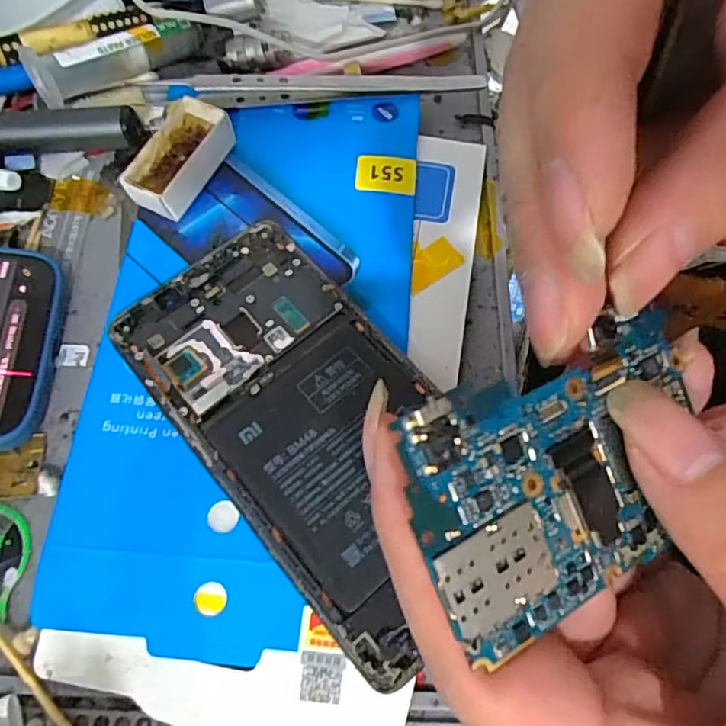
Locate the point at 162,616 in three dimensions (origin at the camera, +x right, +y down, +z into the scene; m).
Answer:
(-0.063, 0.080, 0.180)

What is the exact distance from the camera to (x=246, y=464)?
189 millimetres

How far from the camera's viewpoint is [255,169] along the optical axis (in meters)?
0.245

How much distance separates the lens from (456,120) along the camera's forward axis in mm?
267

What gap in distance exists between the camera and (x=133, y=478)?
0.644ft

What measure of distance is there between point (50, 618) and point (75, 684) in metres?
0.021

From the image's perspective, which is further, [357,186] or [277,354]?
[357,186]

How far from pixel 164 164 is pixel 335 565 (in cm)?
17.1

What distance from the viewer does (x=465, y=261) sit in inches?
9.00

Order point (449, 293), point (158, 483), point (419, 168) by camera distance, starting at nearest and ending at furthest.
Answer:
point (158, 483) < point (449, 293) < point (419, 168)

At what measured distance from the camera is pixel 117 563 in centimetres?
18.5

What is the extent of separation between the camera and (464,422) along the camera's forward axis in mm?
101

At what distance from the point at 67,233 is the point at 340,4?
181 mm

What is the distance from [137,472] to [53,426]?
0.156 ft

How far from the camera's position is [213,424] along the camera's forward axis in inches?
7.68

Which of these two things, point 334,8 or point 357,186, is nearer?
point 357,186

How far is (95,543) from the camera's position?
0.615 feet

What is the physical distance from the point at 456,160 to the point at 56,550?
0.709ft

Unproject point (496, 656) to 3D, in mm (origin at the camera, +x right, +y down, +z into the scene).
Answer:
(23, 51, 100)

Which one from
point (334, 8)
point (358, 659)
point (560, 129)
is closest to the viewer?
point (560, 129)

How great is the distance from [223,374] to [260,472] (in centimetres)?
4.0

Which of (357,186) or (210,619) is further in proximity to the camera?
(357,186)

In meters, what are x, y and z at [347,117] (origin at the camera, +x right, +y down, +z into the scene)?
(-0.007, -0.110, 0.258)
